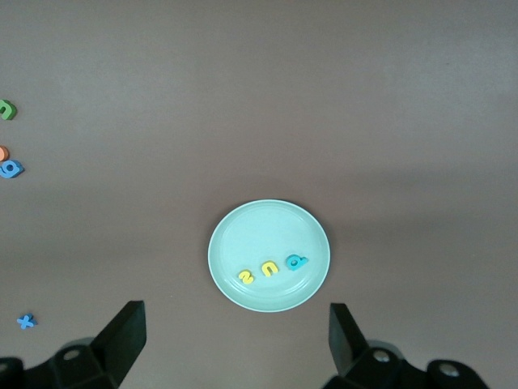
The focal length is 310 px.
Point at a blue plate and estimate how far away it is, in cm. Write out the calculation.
Location: (263, 231)
Opposite edges: (208, 255), (329, 255)
Size in pixels = 329 - 208 = 121 px
True size ≈ 19.7 cm
Distance = focal length · true size / size in pixels = 310 · 19.7 / 121 = 50.5 cm
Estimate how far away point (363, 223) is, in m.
0.517
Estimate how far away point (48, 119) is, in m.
0.487
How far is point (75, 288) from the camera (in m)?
0.554
